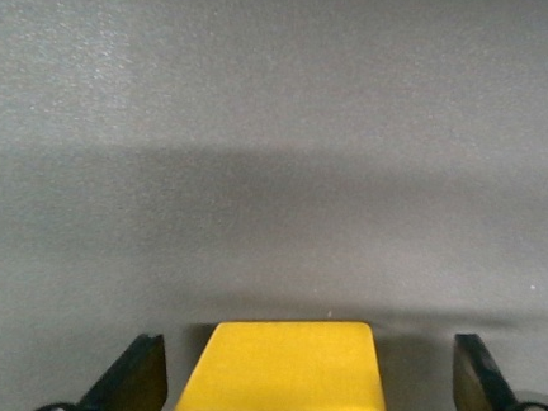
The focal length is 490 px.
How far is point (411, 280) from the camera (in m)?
0.158
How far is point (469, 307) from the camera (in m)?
0.159
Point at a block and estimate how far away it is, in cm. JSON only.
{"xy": [279, 398], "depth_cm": 11.5}
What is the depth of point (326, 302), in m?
0.158
